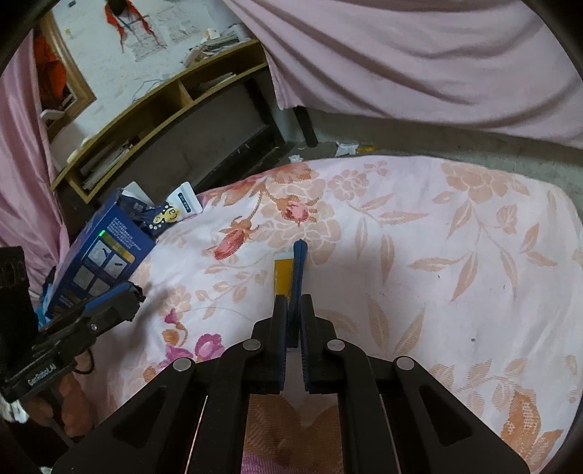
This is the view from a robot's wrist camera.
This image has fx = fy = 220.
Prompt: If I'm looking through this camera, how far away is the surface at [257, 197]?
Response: The distance from the camera to the surface at [257, 197] is 21.3 cm.

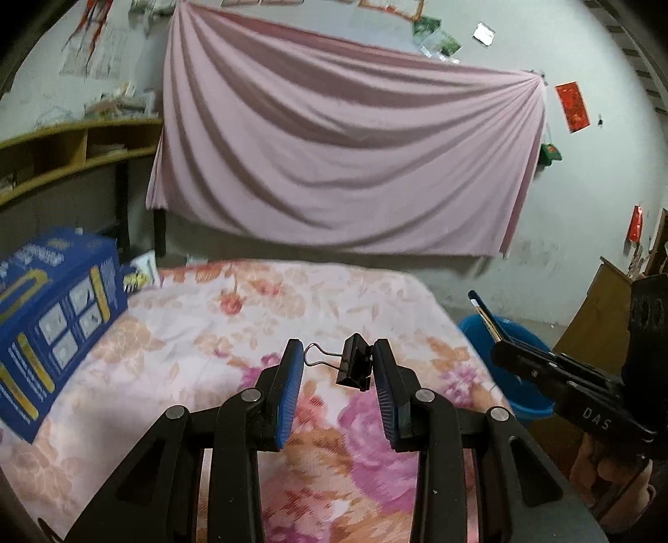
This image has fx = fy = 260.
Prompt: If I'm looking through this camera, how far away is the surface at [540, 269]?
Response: The distance from the camera to the surface at [540, 269] is 131.2 cm.

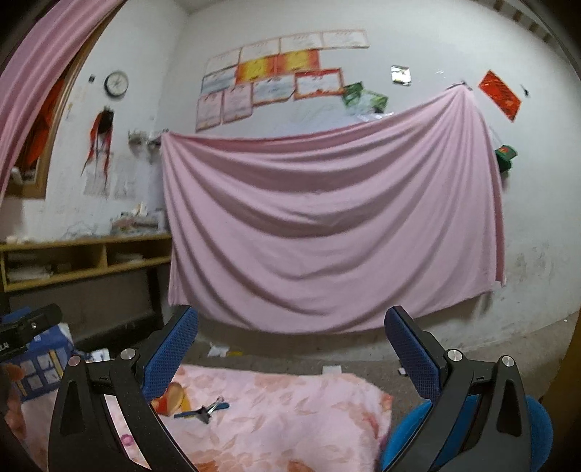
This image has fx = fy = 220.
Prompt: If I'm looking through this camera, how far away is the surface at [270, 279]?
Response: The distance from the camera to the surface at [270, 279] is 101.8 cm.

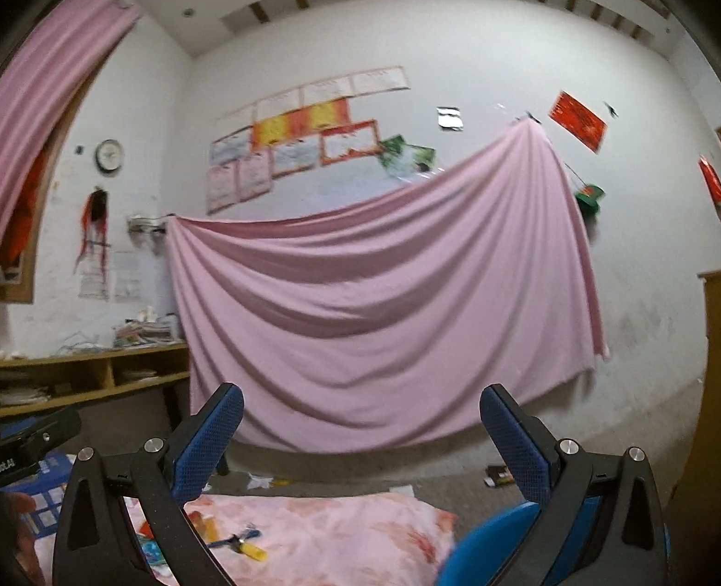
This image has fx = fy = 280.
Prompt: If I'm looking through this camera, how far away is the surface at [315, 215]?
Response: The distance from the camera to the surface at [315, 215] is 110.5 cm.

